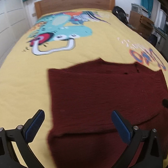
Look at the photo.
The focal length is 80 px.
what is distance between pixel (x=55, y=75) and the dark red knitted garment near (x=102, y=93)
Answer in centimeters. The straight-line distance between pixel (x=55, y=75) and the dark red knitted garment near (x=102, y=93) is 16.4 cm.
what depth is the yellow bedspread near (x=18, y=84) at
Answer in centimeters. The yellow bedspread near (x=18, y=84) has a depth from the camera of 24.5 cm.
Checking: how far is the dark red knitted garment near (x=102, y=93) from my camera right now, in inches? In camera coordinates, the dark red knitted garment near (x=102, y=93) has a depth of 8.8 in.
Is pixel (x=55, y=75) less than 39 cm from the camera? Yes
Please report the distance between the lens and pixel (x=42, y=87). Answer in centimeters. The camera sees pixel (x=42, y=87) at a depth of 24.3 cm.
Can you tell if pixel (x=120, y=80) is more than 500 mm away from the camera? No
